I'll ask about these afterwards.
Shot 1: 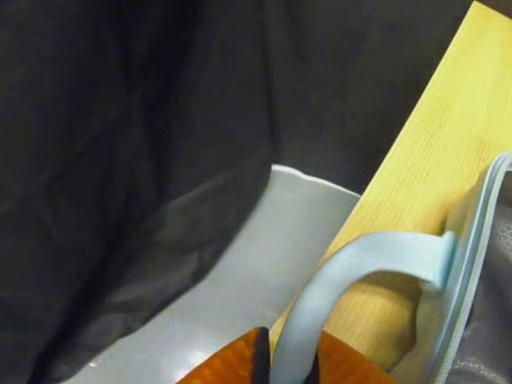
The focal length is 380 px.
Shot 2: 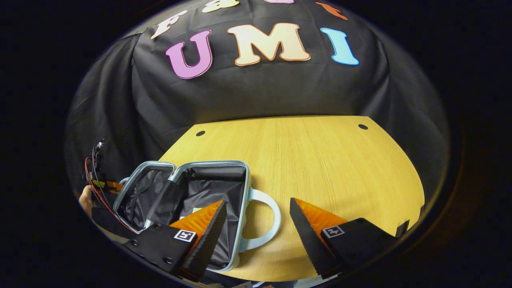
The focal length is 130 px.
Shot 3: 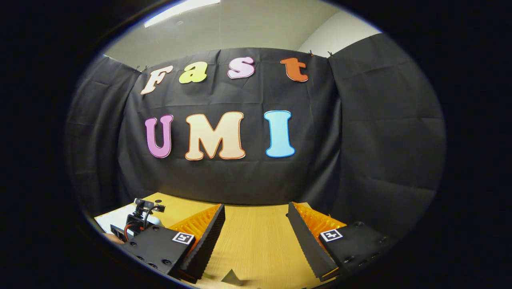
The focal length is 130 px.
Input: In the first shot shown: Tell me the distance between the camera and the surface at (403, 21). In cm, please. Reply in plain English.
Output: 52.6 cm or so.
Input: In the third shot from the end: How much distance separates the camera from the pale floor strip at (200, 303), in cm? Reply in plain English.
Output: About 81.7 cm from the camera.
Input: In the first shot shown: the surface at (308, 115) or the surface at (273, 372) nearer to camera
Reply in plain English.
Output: Closer: the surface at (273, 372)
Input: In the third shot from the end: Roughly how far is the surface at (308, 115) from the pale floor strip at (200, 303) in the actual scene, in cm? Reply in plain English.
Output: Roughly 54.5 cm.
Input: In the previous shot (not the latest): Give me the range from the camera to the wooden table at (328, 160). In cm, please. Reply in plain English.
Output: The camera is 36.0 cm from the wooden table at (328, 160).
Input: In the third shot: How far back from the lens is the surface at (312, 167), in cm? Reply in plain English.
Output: 73.0 cm or so.
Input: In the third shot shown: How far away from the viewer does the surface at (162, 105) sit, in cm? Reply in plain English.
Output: It's 66.7 cm away.
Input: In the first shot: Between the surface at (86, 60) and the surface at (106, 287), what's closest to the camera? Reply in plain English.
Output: The closer one is the surface at (86, 60).
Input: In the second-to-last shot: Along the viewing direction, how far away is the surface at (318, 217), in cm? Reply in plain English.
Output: It's roughly 9.2 cm from the lens.
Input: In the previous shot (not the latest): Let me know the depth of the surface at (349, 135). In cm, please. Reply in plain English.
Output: About 44.3 cm from the camera.
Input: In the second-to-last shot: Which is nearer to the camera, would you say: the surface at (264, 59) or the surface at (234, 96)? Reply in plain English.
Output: Pretty sure it's the surface at (264, 59).
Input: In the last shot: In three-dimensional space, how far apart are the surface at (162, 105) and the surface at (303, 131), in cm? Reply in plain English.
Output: approx 96.5 cm
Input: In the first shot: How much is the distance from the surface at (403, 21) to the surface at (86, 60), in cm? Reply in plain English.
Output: That's roughly 49.6 cm.
